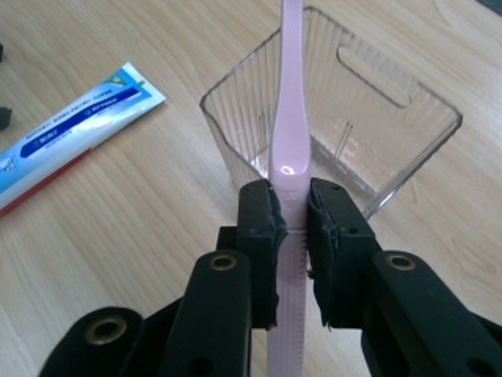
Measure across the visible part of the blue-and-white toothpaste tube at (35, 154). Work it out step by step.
Actual span ≈ 3.9 cm
Opposite edges: (23, 137), (52, 178)
Apparent span = sqrt((52 - 23)^2 + (178 - 137)^2) = 50 px
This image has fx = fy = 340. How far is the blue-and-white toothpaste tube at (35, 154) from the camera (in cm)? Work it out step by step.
Distance = focal length * actual span / apparent span = 340 * 3.9 / 50 = 26.5 cm
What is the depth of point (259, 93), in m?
0.23
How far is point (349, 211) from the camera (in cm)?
8.6
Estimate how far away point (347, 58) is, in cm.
20.9
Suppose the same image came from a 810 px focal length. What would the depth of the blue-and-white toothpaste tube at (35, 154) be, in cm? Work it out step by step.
Distance = focal length * actual span / apparent span = 810 * 3.9 / 50 = 63.2 cm
